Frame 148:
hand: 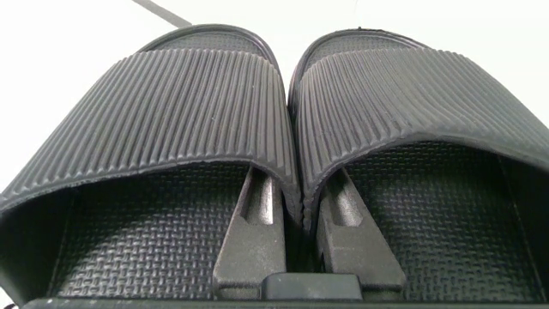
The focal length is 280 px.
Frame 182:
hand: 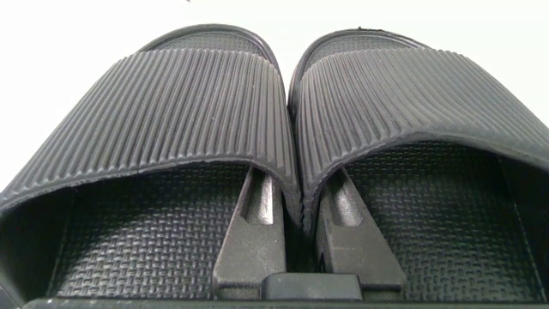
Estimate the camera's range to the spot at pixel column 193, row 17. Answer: approximately 35.8 centimeters
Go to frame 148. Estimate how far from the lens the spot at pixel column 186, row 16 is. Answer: approximately 36.2 centimeters
